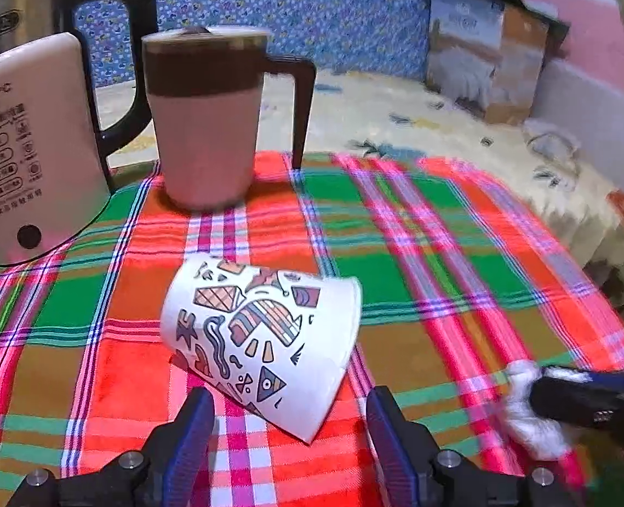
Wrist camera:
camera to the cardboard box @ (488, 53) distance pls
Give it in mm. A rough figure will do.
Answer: 920 millimeters
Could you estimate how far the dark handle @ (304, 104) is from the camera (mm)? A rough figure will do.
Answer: 227 millimeters
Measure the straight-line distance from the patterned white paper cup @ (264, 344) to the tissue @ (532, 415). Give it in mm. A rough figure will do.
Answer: 123 millimeters
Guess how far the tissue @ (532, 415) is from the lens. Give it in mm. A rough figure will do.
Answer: 114 millimeters
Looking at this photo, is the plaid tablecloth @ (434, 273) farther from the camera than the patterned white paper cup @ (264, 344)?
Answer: yes
